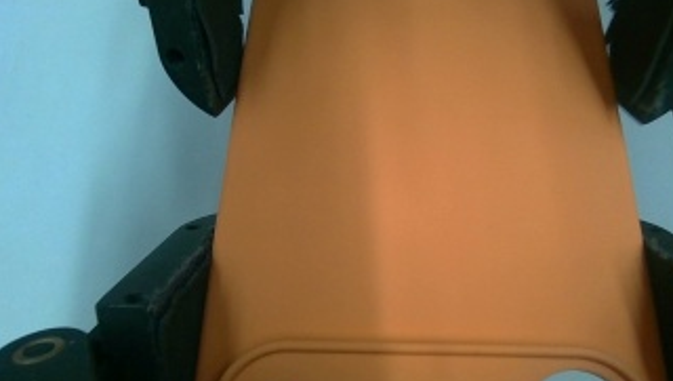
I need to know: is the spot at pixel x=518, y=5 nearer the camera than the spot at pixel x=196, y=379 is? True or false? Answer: false
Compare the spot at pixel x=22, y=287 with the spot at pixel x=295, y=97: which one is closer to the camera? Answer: spot at pixel x=295, y=97
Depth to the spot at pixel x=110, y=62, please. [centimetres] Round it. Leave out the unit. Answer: 21
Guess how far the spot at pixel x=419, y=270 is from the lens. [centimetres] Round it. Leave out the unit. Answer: 7
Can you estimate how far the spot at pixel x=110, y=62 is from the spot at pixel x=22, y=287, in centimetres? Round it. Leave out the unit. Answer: 10
